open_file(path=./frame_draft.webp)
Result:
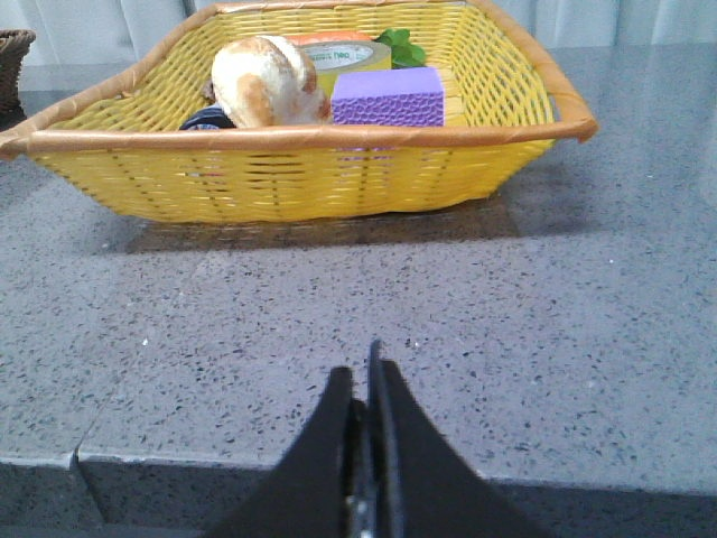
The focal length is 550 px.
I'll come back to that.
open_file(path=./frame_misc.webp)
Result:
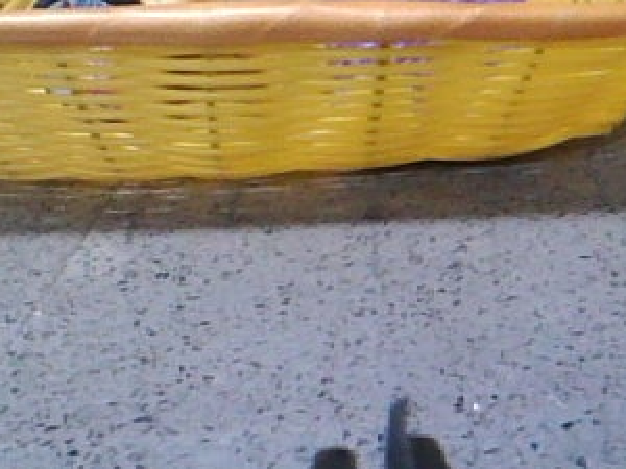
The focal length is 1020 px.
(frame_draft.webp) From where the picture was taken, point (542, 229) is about 30cm away.
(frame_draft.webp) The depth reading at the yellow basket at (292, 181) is 28cm.
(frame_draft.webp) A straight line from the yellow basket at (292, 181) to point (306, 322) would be 8cm long.
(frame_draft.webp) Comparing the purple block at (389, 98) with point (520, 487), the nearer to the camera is point (520, 487).
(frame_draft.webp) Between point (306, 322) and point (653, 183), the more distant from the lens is point (653, 183).
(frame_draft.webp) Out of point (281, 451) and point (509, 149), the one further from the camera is point (509, 149).
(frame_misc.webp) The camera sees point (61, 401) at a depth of 24cm.
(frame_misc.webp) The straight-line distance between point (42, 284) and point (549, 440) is 14cm.
